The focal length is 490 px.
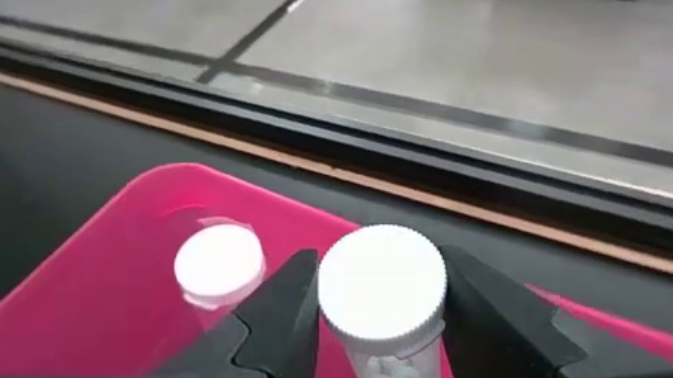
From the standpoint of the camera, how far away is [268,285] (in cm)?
8.5

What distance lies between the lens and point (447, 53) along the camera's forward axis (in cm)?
189.2

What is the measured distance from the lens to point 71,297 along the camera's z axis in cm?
15.7

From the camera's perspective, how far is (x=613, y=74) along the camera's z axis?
1.701 meters

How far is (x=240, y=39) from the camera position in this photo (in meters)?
2.096

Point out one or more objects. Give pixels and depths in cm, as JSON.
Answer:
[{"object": "white-capped bottle", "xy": [384, 291], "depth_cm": 9.3}]

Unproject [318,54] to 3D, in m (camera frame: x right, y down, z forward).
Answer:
(-0.072, -0.540, 1.968)

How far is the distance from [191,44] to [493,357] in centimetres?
223.7

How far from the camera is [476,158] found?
9.79 inches

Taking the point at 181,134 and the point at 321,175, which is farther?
the point at 181,134

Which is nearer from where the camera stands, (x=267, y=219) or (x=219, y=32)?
(x=267, y=219)

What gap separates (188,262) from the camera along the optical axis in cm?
15.3

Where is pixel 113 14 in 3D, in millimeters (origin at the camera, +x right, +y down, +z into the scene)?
(-1101, -864, 2410)

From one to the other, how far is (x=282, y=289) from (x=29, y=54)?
1.312 feet

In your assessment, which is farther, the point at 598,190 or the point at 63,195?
the point at 63,195

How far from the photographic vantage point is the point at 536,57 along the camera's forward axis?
1.811 m

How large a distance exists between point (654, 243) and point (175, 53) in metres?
2.119

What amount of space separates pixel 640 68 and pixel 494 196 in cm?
182.9
